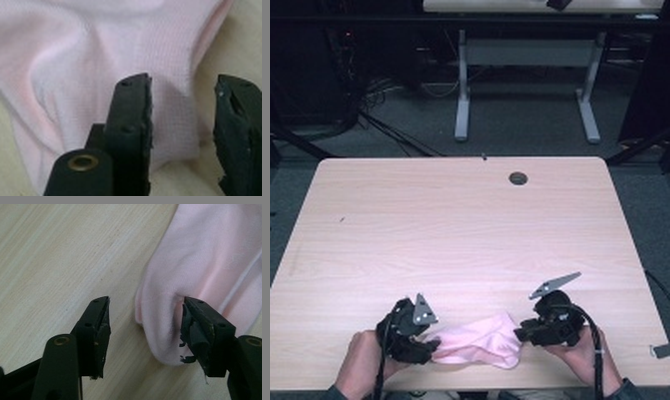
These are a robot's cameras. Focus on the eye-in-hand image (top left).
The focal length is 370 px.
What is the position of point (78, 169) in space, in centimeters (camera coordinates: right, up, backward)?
(-0.9, -1.3, -6.7)

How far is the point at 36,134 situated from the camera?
0.142 meters

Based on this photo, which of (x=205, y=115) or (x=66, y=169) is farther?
(x=205, y=115)

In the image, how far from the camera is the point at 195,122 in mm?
101

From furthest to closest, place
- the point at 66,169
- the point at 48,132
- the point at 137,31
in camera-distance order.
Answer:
the point at 48,132 > the point at 137,31 > the point at 66,169

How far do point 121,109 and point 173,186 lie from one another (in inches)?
2.18

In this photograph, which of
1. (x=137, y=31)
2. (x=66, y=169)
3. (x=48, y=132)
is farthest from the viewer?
(x=48, y=132)

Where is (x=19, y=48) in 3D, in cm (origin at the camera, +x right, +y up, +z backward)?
(-4.3, 1.9, -14.4)

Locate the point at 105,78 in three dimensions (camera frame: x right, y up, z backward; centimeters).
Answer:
(-0.8, 0.6, -11.7)

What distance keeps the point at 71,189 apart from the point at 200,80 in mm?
79

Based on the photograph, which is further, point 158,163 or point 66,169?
point 158,163

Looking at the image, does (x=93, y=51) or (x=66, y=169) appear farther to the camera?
(x=93, y=51)

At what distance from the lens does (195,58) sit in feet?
0.338

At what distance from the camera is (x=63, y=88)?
120mm

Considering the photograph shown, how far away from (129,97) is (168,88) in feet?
0.061

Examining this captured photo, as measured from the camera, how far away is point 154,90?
10.3 centimetres

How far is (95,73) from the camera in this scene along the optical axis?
0.119m

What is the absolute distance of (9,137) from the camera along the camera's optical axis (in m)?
0.151

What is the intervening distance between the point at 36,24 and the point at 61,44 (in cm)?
1.4

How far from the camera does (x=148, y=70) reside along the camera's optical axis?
0.106 m

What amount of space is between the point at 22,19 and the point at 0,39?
0.039 ft

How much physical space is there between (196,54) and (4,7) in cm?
8.1

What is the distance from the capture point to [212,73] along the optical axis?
0.421ft
